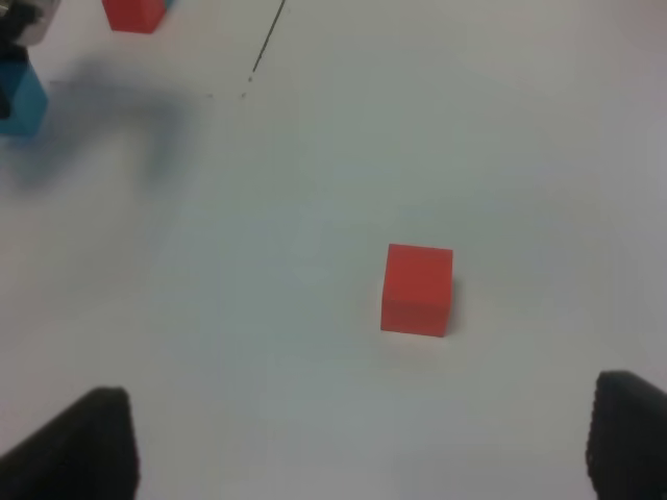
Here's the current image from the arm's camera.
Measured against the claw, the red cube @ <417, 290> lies right.
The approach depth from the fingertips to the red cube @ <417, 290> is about twenty-three centimetres.
